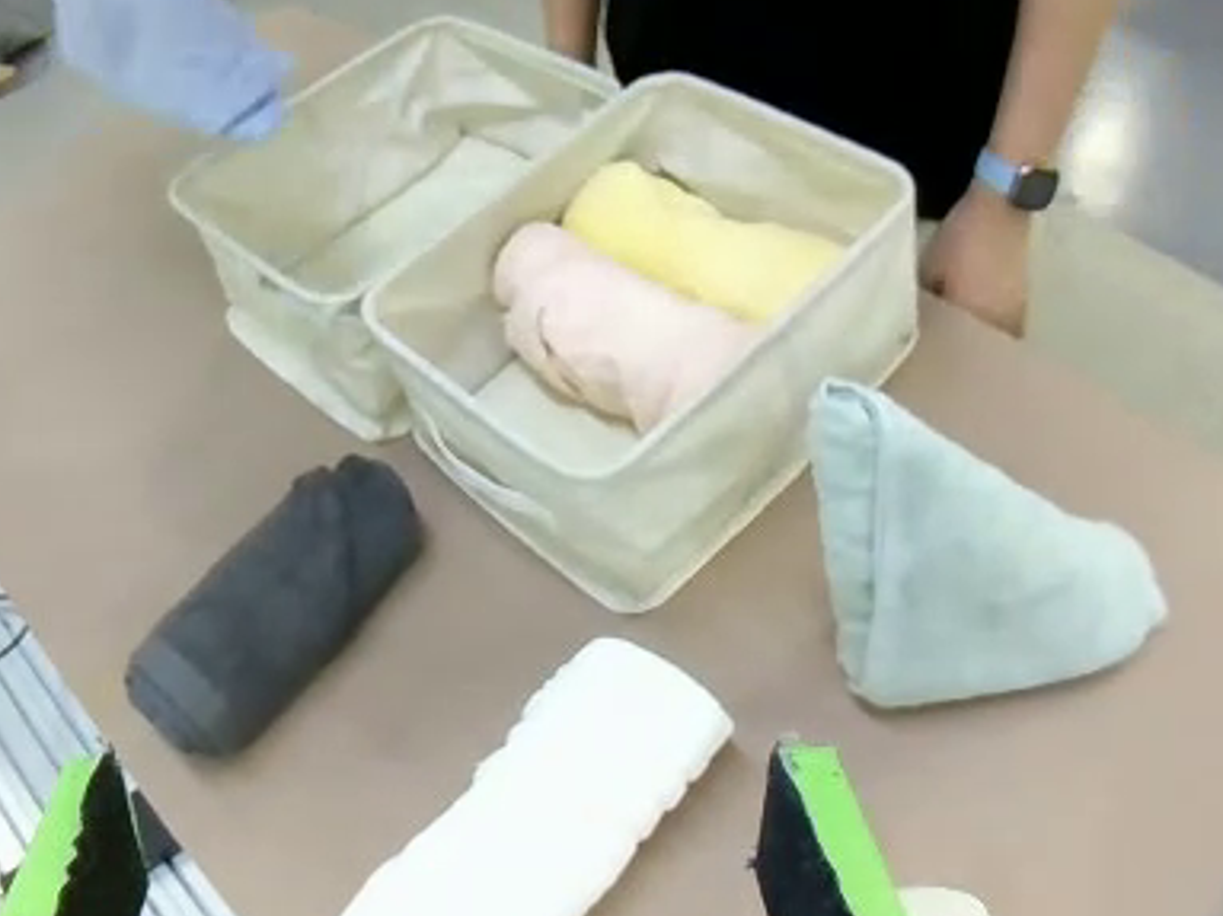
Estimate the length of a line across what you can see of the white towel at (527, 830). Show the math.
True size ≈ 8.3 cm
Edges: (473, 782), (599, 895)
Size in the image = √((599 - 473)² + (895 - 782)²) = 169 px
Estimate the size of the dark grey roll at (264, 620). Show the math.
True size ≈ 20.7 cm
Edges: (158, 730), (401, 481)
Size in the image = √((401 - 158)² + (730 - 481)²) = 348 px
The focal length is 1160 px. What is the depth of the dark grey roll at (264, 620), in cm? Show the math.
Distance from the camera = focal length · true size / size in the image = 1160 · 20.7 / 348 = 69.0 cm
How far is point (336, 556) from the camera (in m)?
0.671
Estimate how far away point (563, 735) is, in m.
0.552
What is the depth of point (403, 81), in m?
0.904
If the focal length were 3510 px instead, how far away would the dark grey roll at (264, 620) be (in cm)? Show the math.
Distance from the camera = focal length · true size / size in the image = 3510 · 20.7 / 348 = 208.8 cm
